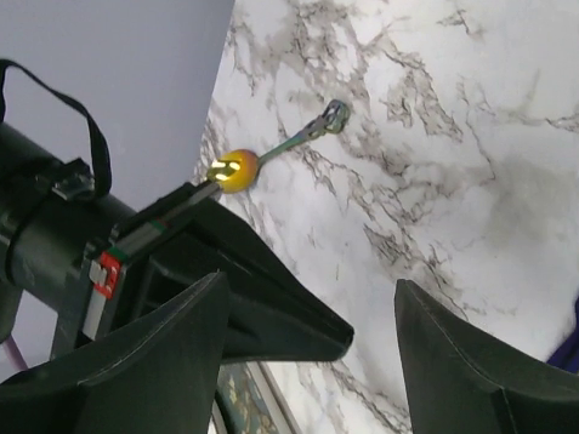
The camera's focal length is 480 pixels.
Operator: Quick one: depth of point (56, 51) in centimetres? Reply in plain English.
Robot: The distance between the camera and point (56, 51) comes out to 49.1cm.
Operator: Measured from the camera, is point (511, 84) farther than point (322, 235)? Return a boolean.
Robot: false
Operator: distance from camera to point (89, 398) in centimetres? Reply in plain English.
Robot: In camera coordinates, point (89, 398) has a depth of 6.6cm.
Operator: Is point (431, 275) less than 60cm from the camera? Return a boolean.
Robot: true
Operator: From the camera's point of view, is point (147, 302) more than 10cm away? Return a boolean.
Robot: true
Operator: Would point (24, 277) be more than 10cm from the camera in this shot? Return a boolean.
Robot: true
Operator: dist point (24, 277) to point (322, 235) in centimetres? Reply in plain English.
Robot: The actual distance between point (24, 277) and point (322, 235) is close to 22.5cm.
